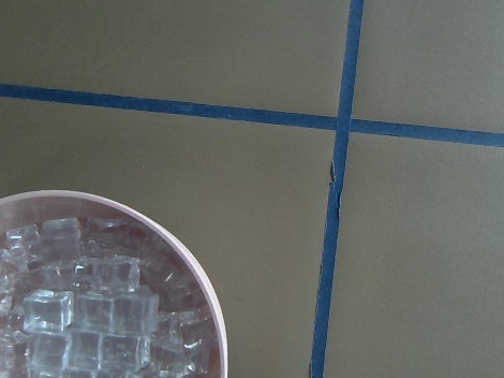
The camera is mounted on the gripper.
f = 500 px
<question>I'm wondering whether the ice at column 47, row 308 is less wide than 0.013 m.</question>
<answer>No.</answer>
